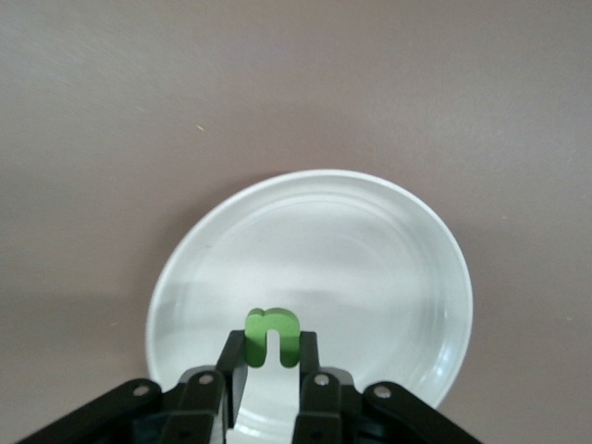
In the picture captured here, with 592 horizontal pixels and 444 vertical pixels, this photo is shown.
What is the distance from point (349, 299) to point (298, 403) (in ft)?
0.265

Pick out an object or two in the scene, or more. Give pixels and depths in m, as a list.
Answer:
- beige plate (388, 268): 0.232 m

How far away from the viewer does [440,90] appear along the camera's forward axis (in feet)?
0.736

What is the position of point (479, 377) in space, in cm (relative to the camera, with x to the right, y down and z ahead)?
(13.9, 11.8, 27.1)

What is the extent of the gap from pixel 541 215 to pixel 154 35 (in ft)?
0.907

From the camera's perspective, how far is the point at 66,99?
0.190 meters

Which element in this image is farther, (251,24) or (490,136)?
(490,136)

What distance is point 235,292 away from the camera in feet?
0.714

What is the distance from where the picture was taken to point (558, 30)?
0.230 meters

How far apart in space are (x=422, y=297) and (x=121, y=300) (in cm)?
19.0

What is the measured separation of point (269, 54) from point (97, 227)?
0.140m

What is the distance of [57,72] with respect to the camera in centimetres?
18.7

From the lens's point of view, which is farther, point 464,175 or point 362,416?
point 464,175

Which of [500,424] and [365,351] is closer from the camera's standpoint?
[365,351]

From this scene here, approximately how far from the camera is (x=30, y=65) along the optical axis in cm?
18.4

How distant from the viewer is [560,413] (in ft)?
0.956

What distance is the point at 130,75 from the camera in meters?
0.193

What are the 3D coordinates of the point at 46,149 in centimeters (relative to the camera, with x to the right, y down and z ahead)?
(-13.7, -4.0, 19.3)
